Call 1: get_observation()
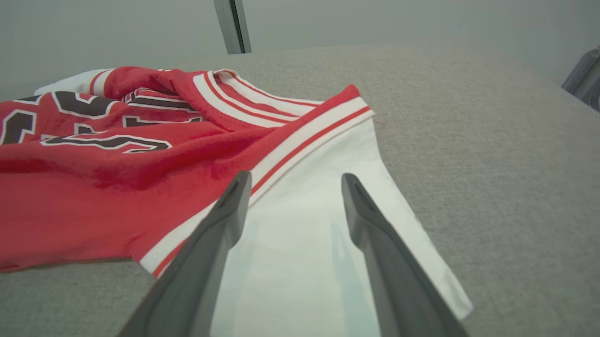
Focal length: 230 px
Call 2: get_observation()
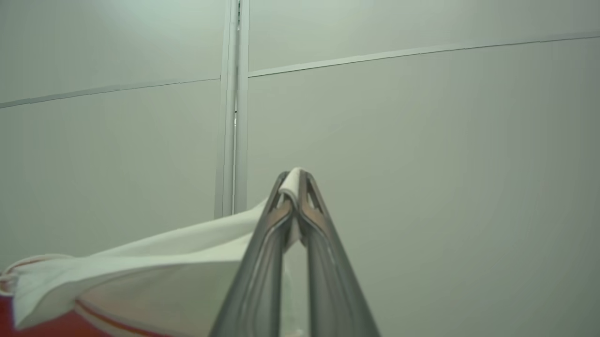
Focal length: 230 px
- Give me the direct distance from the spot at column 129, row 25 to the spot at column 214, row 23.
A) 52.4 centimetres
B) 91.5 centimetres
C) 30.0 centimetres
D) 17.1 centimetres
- C) 30.0 centimetres
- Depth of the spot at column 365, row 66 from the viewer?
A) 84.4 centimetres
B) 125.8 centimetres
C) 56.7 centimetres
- C) 56.7 centimetres
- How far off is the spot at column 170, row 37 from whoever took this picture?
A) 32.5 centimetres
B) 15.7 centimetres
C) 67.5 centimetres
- C) 67.5 centimetres
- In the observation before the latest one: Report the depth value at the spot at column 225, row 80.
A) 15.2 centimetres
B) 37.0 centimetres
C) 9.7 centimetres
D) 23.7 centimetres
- D) 23.7 centimetres
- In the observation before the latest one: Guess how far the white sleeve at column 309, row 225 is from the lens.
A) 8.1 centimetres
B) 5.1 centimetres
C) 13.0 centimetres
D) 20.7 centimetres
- C) 13.0 centimetres
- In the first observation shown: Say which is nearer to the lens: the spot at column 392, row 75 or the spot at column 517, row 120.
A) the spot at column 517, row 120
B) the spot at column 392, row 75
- A) the spot at column 517, row 120
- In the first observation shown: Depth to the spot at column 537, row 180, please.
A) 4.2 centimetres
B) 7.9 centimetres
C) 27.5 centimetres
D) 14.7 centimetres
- D) 14.7 centimetres
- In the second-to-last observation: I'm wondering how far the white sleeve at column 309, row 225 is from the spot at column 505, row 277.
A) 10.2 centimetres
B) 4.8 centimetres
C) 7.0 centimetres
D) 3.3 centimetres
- A) 10.2 centimetres
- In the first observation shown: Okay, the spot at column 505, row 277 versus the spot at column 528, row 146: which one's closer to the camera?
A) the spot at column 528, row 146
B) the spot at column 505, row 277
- B) the spot at column 505, row 277
